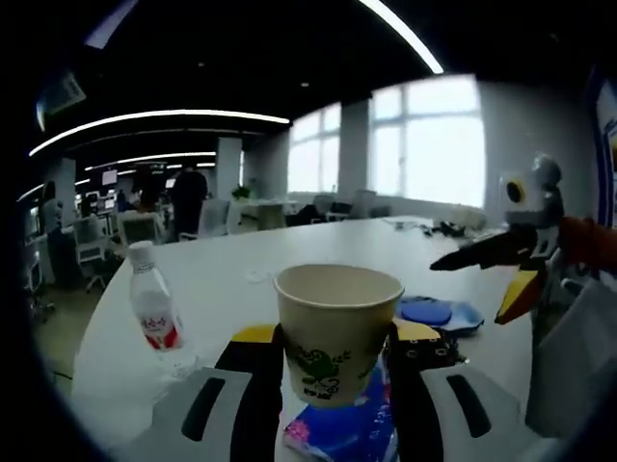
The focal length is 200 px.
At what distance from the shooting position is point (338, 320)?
0.078 metres

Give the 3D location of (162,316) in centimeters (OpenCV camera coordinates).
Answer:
(-17.1, 8.1, 14.6)

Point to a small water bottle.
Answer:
(156, 310)

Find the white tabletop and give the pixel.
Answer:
[318,250]

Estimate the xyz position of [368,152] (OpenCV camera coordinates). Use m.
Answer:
(0.614, -1.314, 2.944)

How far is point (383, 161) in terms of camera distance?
2802 mm

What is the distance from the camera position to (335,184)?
11.683 feet

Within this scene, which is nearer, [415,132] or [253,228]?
[415,132]

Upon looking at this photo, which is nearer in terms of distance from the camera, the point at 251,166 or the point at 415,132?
the point at 415,132

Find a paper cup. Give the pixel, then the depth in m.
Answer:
(337, 332), 0.080 m

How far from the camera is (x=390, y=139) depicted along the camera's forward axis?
263.1 centimetres

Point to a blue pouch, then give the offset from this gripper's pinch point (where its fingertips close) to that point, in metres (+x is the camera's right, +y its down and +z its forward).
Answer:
(439,313), offset (0.209, 0.092, 0.203)

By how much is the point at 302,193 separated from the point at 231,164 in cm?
248.6

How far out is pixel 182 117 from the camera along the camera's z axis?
125.70 inches

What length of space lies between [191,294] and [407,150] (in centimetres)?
283.4

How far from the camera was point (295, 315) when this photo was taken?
8.4 cm

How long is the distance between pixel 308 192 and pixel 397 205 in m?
2.099

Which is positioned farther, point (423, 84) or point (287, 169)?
point (287, 169)

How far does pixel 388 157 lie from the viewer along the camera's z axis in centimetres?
271.7

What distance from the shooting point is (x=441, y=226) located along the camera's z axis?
3.820ft

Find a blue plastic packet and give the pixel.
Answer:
[344,433]

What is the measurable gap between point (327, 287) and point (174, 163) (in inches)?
236.68
